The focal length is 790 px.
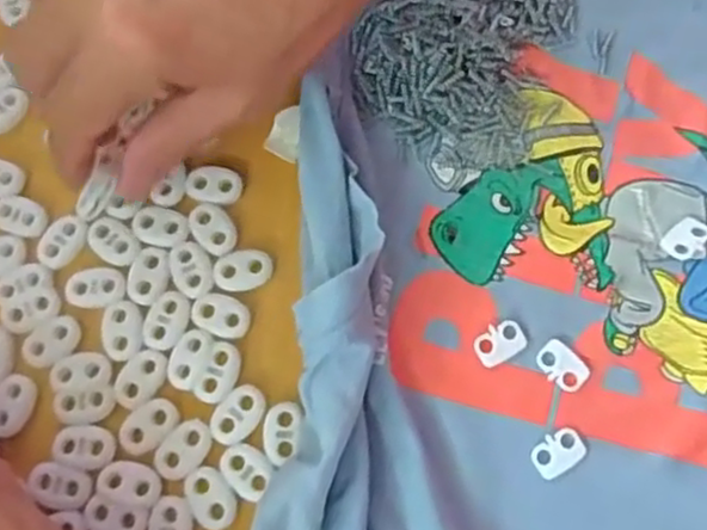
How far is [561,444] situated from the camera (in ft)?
0.946

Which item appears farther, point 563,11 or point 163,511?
point 563,11

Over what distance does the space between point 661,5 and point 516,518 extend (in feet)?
0.704

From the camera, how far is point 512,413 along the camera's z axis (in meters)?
0.293

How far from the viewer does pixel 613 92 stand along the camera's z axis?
0.316m

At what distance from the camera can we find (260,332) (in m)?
0.306

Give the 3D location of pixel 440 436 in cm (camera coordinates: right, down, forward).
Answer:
(3.1, 6.1, 29.2)

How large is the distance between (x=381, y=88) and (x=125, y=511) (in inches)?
7.27

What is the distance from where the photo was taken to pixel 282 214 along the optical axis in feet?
1.036

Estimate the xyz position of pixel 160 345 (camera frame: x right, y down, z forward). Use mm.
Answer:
(-72, 30, 302)

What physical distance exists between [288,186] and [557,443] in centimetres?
13.9

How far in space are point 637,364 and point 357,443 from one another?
10.6 cm

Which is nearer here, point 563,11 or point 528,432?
point 528,432

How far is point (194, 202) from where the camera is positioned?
31.3cm

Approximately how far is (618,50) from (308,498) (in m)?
0.212

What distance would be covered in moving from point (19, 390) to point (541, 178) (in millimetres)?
215

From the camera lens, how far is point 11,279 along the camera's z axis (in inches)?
12.14

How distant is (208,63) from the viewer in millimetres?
246

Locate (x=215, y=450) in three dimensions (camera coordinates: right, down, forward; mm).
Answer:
(-50, 67, 294)

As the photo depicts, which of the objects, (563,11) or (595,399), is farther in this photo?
(563,11)

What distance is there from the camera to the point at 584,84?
318 millimetres
